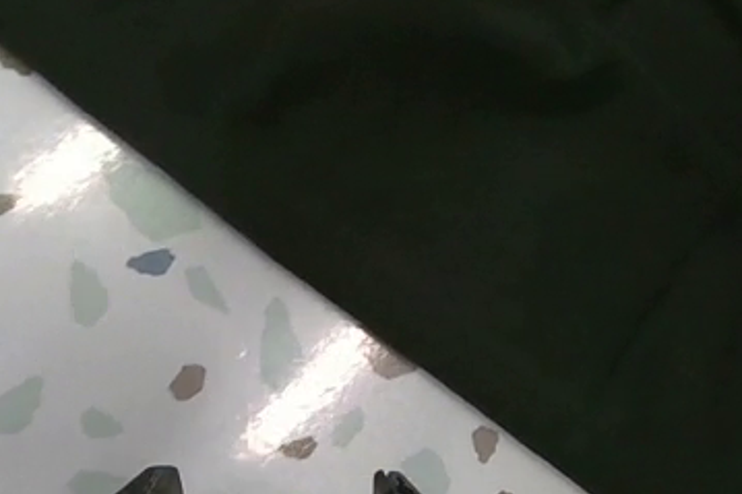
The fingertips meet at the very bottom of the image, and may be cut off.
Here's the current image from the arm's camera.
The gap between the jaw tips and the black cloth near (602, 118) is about fifteen centimetres.
